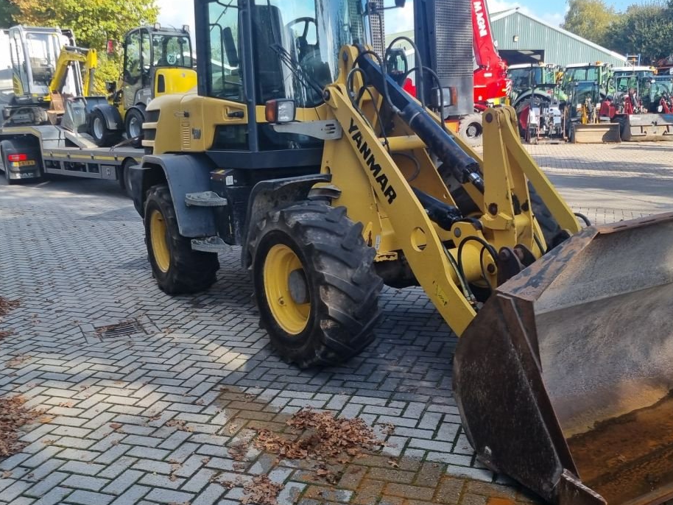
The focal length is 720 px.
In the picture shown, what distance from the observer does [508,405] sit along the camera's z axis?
3.28m

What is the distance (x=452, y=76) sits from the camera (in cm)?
610

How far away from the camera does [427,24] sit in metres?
5.97

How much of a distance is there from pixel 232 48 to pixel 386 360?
2981 millimetres

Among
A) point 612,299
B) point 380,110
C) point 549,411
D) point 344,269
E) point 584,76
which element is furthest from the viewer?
point 584,76

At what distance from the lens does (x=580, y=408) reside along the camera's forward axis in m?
3.72

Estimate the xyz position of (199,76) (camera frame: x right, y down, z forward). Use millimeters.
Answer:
(-1277, -1637, 6689)

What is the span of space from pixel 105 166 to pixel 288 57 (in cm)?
998

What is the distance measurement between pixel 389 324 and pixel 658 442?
2.77 metres

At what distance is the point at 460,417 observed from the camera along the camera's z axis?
143 inches

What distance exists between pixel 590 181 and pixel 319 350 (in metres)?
11.6

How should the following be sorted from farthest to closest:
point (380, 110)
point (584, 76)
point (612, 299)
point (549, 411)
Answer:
point (584, 76)
point (380, 110)
point (612, 299)
point (549, 411)

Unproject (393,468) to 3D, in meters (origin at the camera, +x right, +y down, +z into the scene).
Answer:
(0.30, 1.13, 3.71)

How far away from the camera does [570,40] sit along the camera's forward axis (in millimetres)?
50817

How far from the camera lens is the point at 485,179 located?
14.8ft

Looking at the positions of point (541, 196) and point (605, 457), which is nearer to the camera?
point (605, 457)

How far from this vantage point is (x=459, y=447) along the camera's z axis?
12.8 ft

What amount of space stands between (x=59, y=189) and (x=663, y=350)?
16234 mm

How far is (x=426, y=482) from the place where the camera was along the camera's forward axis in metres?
3.56

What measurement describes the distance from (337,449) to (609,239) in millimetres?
1792

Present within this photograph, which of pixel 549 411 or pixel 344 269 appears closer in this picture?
pixel 549 411

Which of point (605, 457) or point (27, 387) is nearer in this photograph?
point (605, 457)

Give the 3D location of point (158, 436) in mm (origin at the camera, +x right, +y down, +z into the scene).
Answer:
(-1050, 1085, 4186)
